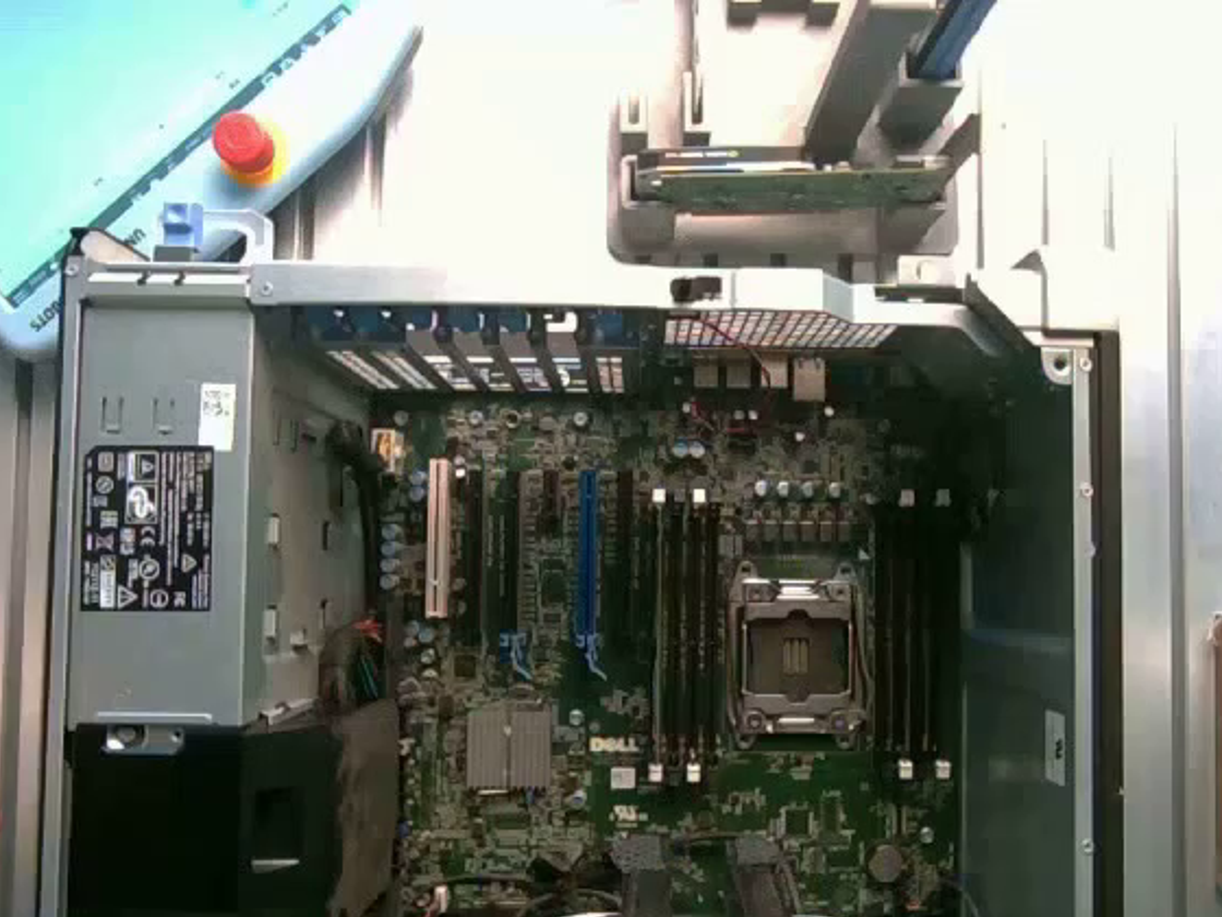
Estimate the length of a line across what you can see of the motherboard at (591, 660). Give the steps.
Actual size ~ 15.1 cm
Edges: (389, 665), (954, 653)
Size in the image = sqrt((954 - 389)**2 + (665 - 653)**2) = 565 px
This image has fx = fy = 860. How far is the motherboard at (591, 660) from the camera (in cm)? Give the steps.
Distance = focal length * actual size / size in the image = 860 * 15.1 / 565 = 23.0 cm
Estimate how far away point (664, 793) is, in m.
0.227
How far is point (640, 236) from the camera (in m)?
0.230
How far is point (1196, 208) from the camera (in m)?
0.240
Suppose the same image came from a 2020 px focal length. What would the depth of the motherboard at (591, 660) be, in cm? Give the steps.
Distance = focal length * actual size / size in the image = 2020 * 15.1 / 565 = 54.0 cm
